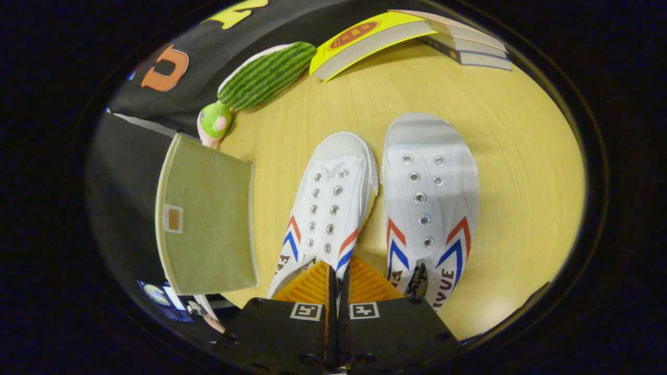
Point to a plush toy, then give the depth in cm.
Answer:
[260,78], 25.4 cm

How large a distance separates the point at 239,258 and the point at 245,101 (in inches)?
15.82

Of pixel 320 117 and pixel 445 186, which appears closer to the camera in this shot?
pixel 445 186

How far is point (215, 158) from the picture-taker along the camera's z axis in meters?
0.217

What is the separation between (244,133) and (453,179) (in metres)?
0.461

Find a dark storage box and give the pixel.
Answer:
(125,208)

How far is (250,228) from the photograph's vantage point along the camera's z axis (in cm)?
26.0

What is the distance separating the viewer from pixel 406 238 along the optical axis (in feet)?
0.395

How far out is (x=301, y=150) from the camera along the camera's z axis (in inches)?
9.75

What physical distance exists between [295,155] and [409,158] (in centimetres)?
17.5

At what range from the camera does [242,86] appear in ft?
0.849

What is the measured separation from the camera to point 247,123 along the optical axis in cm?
38.0

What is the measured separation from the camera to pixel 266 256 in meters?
0.233

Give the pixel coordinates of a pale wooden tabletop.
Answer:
[521, 208]

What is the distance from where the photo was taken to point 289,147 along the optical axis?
0.864 ft

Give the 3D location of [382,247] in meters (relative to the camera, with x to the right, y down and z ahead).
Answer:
(0.046, 0.069, 0.161)

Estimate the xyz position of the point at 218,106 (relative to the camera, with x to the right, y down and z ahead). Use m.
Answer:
(-0.392, -0.312, 0.372)

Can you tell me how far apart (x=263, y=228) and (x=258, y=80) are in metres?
0.352

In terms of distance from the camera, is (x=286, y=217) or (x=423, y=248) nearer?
(x=423, y=248)
